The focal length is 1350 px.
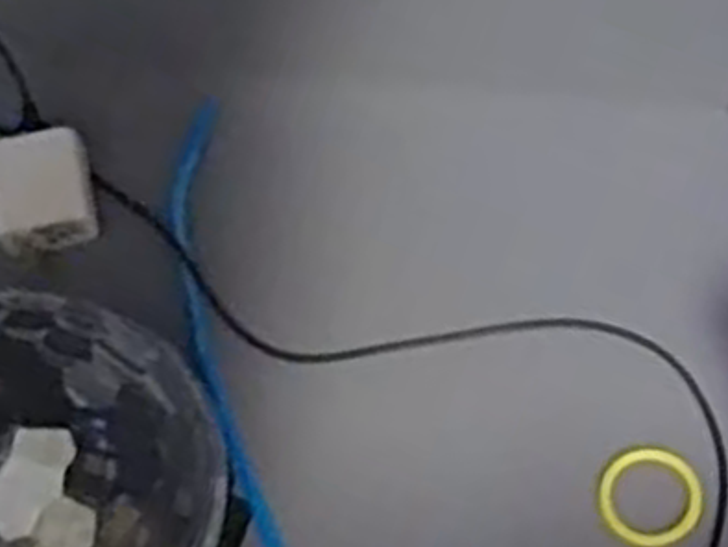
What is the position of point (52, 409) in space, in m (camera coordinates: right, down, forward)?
(-0.109, 0.048, 0.488)

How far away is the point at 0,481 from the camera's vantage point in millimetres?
470

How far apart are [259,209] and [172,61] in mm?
80

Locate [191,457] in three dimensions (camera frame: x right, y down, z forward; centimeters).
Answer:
(-6.4, 6.9, 51.1)

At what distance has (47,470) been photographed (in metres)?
0.478

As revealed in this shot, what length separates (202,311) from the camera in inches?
24.57

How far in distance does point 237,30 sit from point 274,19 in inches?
0.70

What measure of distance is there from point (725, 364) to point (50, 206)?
31.7 cm

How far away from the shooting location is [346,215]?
0.657m

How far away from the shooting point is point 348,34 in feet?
2.057

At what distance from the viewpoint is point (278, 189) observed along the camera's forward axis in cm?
65.7

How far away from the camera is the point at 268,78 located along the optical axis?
63.9 cm

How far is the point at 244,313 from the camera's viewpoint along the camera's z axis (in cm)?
67.3

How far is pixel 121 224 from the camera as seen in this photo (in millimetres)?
655

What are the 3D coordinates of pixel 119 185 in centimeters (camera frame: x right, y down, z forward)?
(-11.6, -4.2, 66.0)

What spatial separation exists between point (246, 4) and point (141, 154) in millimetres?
90
